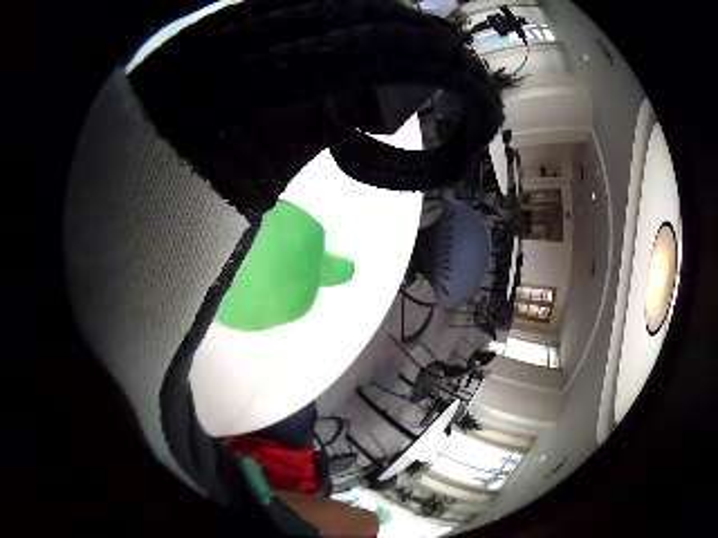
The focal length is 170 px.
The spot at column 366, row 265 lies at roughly 31.4 centimetres from the camera.
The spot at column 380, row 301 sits 33.8 centimetres from the camera.
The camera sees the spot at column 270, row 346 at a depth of 22.2 centimetres.
